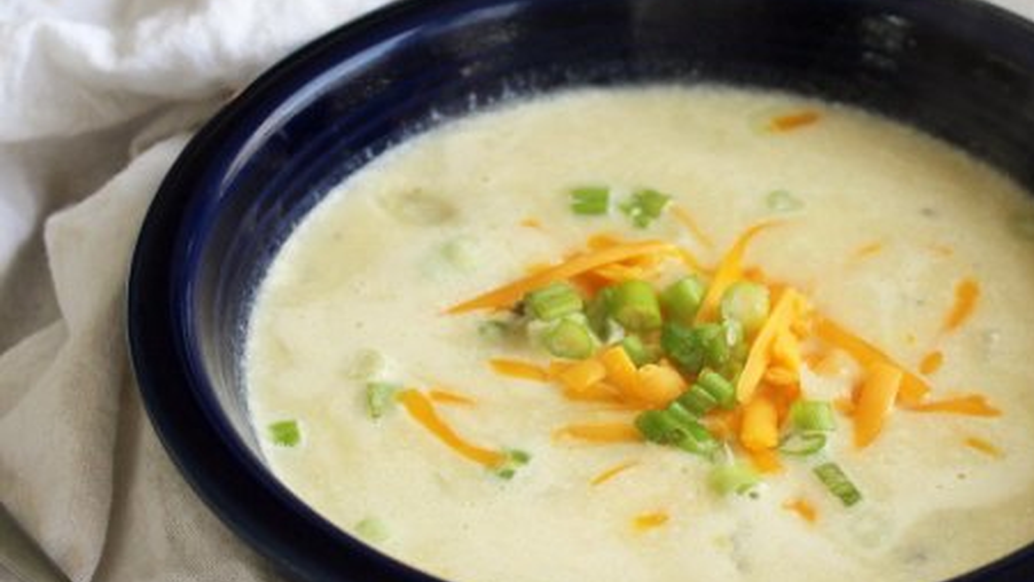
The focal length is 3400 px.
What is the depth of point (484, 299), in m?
0.561
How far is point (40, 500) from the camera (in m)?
0.540
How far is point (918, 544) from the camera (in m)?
0.513
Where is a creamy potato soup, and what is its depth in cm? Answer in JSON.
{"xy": [688, 354], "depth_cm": 53.7}
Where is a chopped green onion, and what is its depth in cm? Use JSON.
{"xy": [677, 429], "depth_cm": 52.5}
